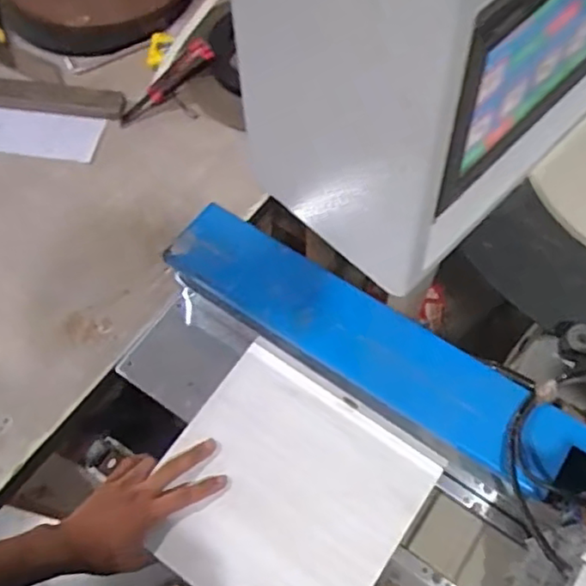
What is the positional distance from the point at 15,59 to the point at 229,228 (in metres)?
0.503

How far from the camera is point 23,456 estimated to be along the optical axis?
0.793 meters

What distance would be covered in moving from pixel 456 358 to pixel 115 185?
0.558m

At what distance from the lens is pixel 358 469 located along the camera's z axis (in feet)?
2.437

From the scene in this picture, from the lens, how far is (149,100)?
3.296 feet

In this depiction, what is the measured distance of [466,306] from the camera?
1720 mm

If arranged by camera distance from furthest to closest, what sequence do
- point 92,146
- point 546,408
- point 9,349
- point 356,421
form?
1. point 92,146
2. point 9,349
3. point 356,421
4. point 546,408

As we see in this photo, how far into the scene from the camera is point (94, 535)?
66.3cm

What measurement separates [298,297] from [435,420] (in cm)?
21.5

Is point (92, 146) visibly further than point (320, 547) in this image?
Yes

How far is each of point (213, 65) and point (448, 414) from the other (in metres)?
0.640

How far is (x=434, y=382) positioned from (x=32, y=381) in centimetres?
52.5

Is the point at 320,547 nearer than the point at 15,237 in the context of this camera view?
Yes

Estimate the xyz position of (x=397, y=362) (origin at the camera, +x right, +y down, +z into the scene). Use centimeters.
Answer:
(12.2, 8.1, 72.5)

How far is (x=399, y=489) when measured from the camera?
72.8 centimetres

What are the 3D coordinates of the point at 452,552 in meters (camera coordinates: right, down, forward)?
(0.201, 0.328, 0.776)

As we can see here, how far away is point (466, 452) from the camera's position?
689 millimetres

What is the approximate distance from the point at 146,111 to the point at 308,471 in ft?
2.026

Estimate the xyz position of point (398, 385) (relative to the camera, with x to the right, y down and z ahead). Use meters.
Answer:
(0.123, 0.108, 0.723)

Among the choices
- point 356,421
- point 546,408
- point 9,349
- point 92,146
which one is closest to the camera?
point 546,408

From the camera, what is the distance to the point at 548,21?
0.452 m

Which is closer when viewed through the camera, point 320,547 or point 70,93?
point 320,547

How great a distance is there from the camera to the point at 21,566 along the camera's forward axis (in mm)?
618
